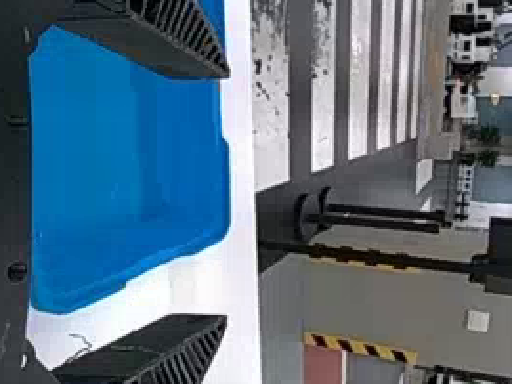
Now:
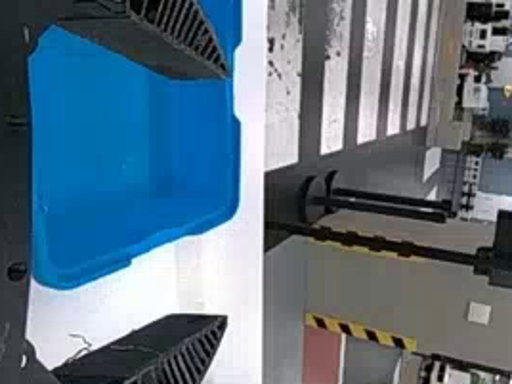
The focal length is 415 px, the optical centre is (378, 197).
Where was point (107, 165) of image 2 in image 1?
[99, 192]
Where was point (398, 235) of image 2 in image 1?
[392, 248]
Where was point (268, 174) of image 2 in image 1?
[260, 195]
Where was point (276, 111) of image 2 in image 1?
[266, 132]
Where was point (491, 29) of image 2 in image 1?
[475, 40]
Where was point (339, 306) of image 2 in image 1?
[337, 324]
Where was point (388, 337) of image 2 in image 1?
[388, 351]
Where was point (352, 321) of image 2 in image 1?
[351, 338]
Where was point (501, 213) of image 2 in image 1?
[493, 220]
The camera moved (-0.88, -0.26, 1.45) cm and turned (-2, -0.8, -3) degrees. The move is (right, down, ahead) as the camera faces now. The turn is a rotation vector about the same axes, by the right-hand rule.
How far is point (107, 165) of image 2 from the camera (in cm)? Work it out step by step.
In image 1: (99, 192)
Lens distortion: small
Without the rotation = (99, 192) rotated by (2, 0.8, 3) degrees = (108, 163)
Shift in y = 163 - 165 = -2 px, too small to triangulate
Depth by eye ~ 41.0 cm
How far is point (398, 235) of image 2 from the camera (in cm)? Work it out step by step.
In image 1: (392, 248)
Lens distortion: small
Without the rotation = (392, 248) rotated by (2, 0.8, 3) degrees = (395, 234)
Shift in x = 395 - 398 = -3 px, too small to triangulate
Depth by eye ~ 272.0 cm
